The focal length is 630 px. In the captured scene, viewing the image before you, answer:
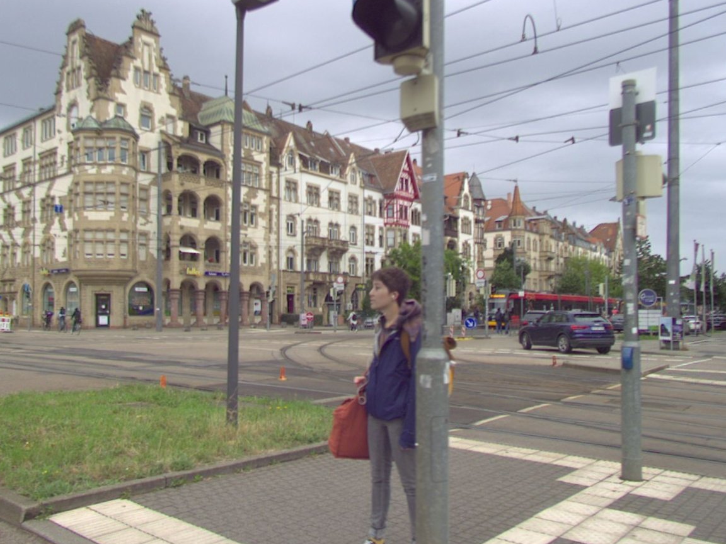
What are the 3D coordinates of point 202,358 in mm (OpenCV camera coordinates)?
(-5344, 2784, 20403)

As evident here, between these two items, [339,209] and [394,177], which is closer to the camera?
[339,209]

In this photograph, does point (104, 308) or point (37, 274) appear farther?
point (37, 274)

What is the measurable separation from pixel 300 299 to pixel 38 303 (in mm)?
24974

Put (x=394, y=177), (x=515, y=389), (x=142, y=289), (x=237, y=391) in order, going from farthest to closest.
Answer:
(x=394, y=177), (x=142, y=289), (x=515, y=389), (x=237, y=391)

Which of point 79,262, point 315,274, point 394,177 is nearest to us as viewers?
point 79,262

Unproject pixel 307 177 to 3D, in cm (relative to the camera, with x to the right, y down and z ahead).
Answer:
(-598, -971, 6645)

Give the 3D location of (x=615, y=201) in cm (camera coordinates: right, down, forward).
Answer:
(1460, -397, 3837)

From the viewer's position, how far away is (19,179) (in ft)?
184

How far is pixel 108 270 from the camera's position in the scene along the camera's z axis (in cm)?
4686

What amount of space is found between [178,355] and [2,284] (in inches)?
1802

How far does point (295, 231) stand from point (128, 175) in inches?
804

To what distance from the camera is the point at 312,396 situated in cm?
1132

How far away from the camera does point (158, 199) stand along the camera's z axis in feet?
168

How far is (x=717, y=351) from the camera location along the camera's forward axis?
86.6ft

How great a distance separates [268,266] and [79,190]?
18.0 m

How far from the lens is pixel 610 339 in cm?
2294

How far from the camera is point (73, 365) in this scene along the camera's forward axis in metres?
17.4

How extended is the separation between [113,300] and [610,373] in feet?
134

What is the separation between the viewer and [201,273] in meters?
52.2

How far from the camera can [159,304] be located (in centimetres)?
4437

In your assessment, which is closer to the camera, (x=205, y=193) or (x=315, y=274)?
(x=205, y=193)

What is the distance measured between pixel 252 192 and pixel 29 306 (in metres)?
21.2
